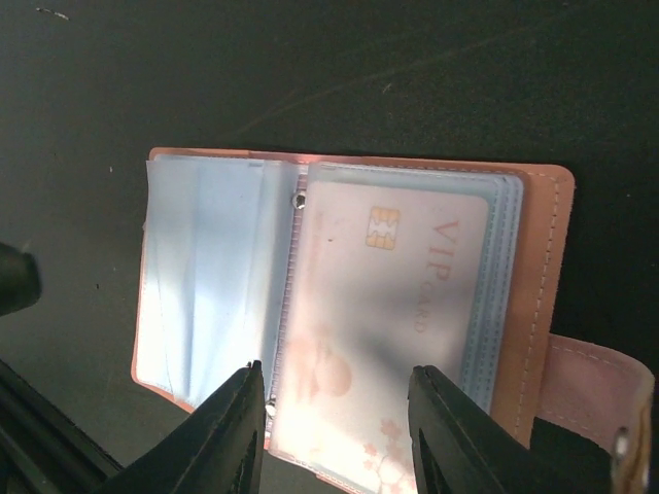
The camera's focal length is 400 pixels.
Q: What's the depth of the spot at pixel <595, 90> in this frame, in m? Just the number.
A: 0.096
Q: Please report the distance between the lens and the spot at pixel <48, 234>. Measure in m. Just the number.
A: 0.232
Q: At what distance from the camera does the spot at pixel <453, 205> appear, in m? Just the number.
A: 0.105
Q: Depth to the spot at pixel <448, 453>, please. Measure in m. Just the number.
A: 0.070
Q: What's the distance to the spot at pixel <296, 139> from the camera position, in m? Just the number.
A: 0.142
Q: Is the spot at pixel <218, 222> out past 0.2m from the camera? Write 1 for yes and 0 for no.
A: 0
